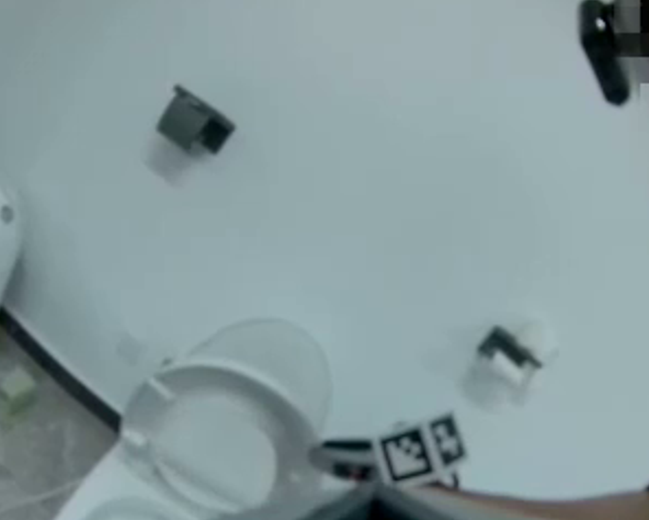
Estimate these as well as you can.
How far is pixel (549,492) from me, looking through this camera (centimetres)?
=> The range from the camera to pixel (549,492) is 89.6 centimetres.
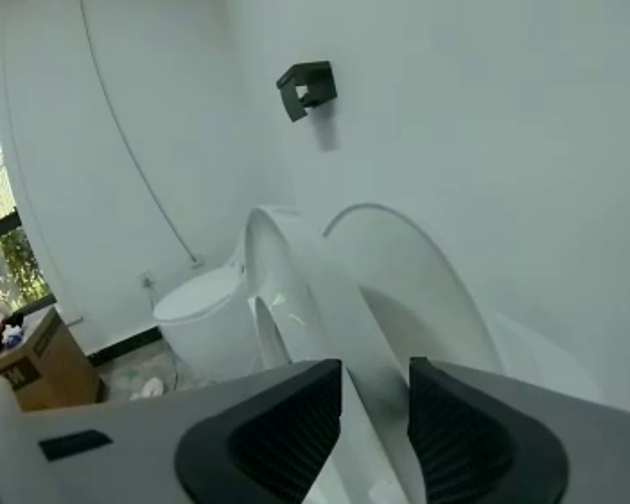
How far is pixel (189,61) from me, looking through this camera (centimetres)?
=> The range from the camera to pixel (189,61) is 137.3 centimetres.
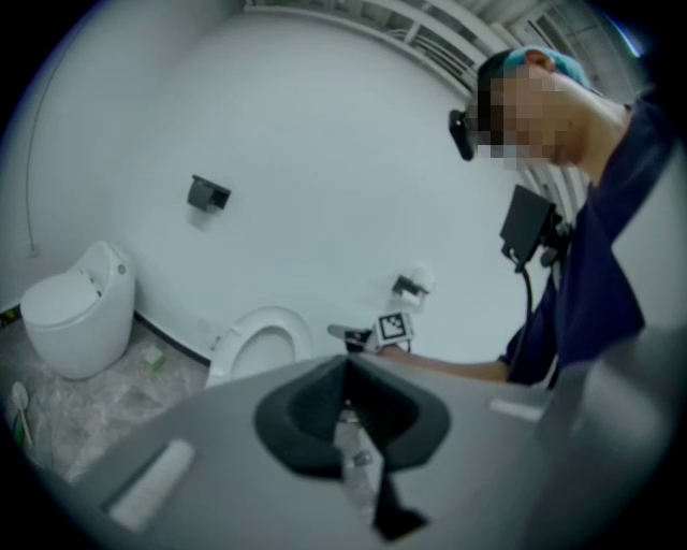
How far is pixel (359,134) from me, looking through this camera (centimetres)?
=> The range from the camera to pixel (359,134) is 64.8 centimetres.
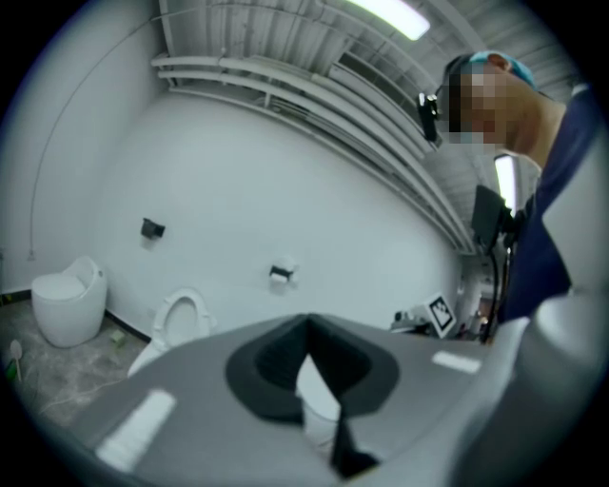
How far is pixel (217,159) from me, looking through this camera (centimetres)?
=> The range from the camera to pixel (217,159) is 104.5 centimetres.
